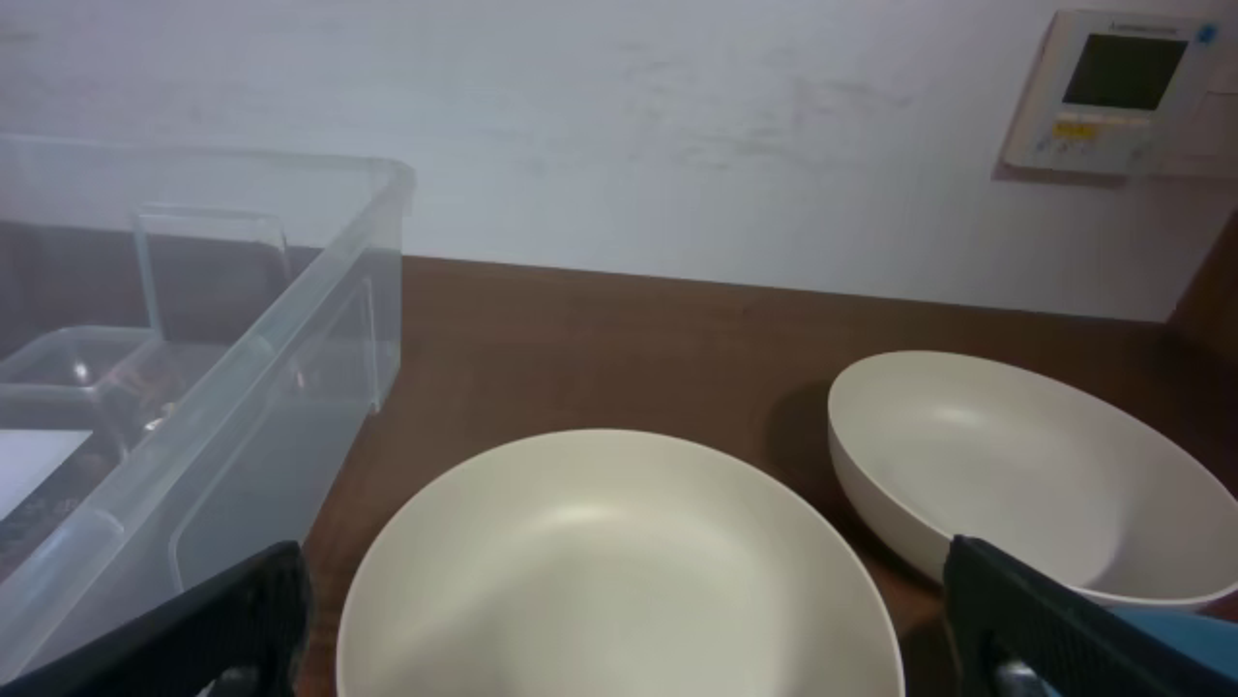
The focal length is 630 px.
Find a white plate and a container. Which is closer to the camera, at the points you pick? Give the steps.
White plate: pixel (604, 564), depth: about 31.0 cm
Container: pixel (200, 262), depth: about 43.0 cm
Depths: 31.0 < 43.0
Answer: white plate
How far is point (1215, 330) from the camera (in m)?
0.572
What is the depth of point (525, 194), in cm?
59.6
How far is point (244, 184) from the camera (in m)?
0.408
